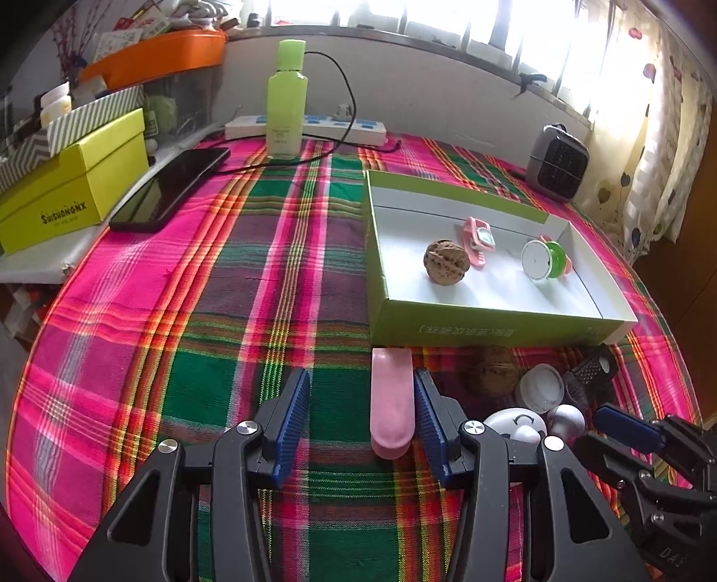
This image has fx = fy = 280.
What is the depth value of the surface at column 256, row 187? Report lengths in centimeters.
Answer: The estimated depth of the surface at column 256, row 187 from the camera is 24.2 centimeters.
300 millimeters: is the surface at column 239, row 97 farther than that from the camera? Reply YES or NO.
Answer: YES
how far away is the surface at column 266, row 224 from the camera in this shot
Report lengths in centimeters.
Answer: Along the camera's viewing axis, the surface at column 266, row 224 is 20.4 centimeters out.
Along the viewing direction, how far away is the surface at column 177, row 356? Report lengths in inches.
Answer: The surface at column 177, row 356 appears at a camera distance of 4.9 inches.
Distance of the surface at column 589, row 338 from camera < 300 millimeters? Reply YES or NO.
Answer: YES
